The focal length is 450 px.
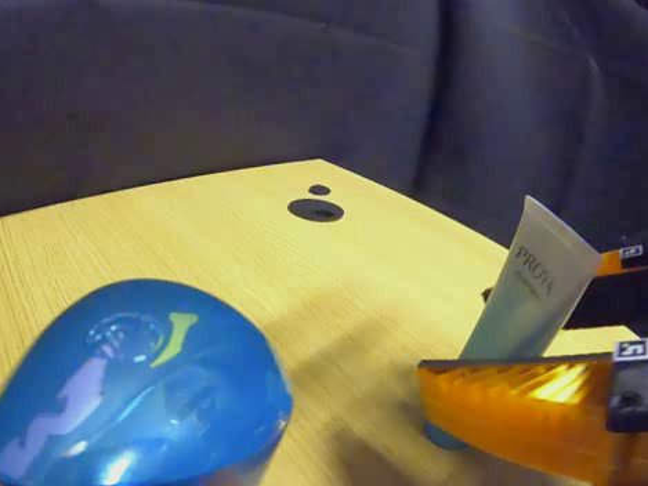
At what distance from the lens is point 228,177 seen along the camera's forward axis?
50.2cm

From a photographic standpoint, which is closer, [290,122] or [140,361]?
[140,361]

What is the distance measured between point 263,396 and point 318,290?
9.97 inches

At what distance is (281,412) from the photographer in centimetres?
6.3

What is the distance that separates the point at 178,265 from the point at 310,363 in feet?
0.440

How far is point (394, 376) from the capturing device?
24.7 centimetres

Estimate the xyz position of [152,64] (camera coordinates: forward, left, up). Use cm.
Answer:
(36.2, 14.1, 19.5)

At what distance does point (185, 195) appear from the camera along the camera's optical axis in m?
0.436

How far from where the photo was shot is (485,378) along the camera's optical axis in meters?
0.165

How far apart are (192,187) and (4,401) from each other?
1.421ft

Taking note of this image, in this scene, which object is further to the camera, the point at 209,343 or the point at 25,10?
the point at 25,10

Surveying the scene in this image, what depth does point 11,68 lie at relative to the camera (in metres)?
0.269

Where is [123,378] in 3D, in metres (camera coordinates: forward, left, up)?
(0.052, 0.026, -0.021)

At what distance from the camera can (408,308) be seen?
1.031ft

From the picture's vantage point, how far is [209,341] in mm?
65

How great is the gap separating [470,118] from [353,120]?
23.5cm

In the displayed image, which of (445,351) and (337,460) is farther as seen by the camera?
(445,351)

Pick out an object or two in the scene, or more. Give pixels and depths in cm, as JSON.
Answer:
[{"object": "black padded cloth wall", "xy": [44, 105], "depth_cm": 31.0}]
